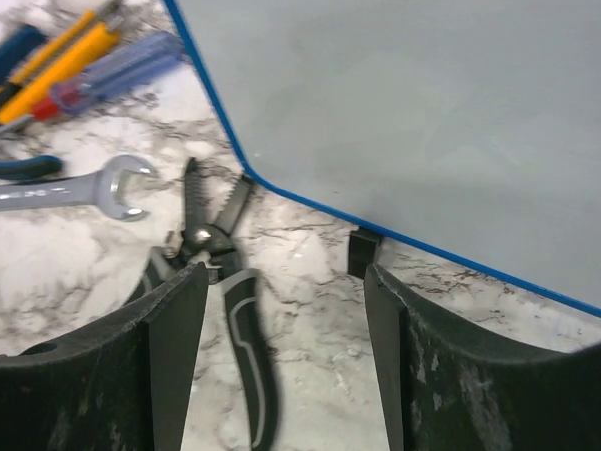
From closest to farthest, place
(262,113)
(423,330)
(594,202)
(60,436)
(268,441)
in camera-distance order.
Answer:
(60,436)
(423,330)
(594,202)
(262,113)
(268,441)

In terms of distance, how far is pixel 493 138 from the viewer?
4.12 inches

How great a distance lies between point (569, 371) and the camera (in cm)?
4.0

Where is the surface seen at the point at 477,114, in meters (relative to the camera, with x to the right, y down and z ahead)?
(0.046, -0.029, 0.100)

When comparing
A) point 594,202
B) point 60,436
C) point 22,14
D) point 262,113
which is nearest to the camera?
point 60,436

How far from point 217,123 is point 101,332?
17.8 centimetres

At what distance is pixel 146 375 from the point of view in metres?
0.09

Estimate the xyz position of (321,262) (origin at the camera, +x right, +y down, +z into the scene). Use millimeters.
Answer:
(11, 20, 212)

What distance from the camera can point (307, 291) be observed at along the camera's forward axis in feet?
0.70

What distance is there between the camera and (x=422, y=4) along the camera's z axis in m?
0.08

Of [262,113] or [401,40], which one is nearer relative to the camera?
[401,40]

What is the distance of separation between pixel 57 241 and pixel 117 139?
3.37 inches

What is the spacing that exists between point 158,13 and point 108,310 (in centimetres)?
20.4

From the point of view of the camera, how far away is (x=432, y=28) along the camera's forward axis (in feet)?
0.28

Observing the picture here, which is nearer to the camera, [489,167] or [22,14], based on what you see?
[489,167]

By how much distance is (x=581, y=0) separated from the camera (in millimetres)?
68

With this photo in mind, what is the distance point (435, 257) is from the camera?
193 millimetres

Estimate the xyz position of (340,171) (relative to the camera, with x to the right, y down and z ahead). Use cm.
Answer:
(1.6, -2.2, 15.7)

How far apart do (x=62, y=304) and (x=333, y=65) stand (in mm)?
257

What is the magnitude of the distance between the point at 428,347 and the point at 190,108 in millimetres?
221

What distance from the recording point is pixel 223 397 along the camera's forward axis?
0.732ft

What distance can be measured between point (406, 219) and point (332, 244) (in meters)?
0.06

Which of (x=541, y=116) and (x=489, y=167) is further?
(x=489, y=167)
